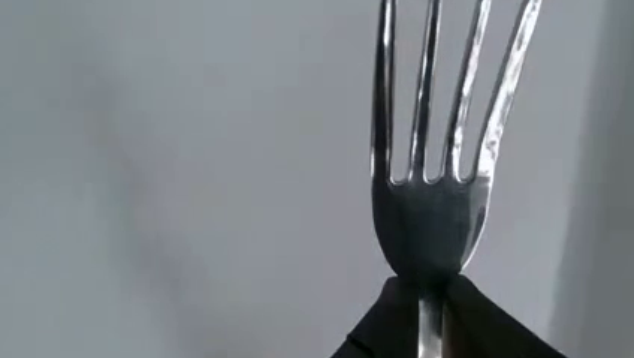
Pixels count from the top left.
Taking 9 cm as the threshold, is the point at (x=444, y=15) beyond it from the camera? yes
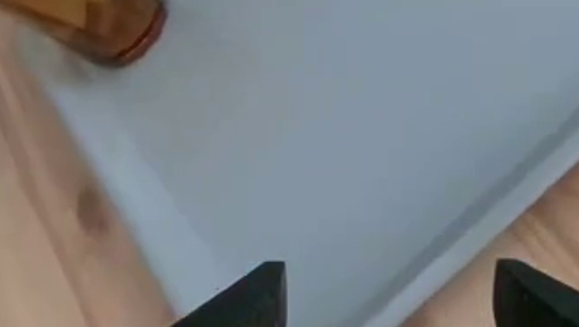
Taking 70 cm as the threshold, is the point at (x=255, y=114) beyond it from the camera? no
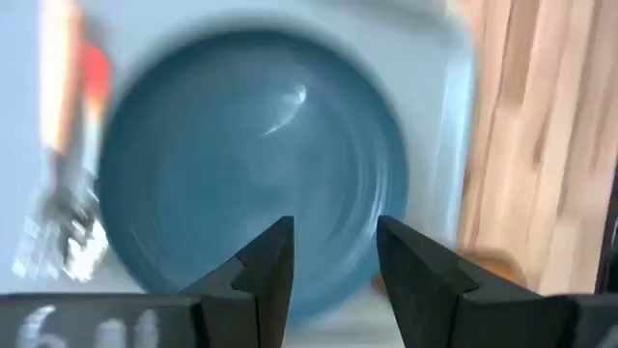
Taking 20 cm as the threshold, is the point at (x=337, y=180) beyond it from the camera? yes
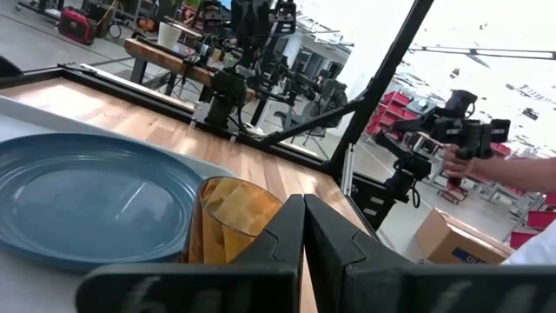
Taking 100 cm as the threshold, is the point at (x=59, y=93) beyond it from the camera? no
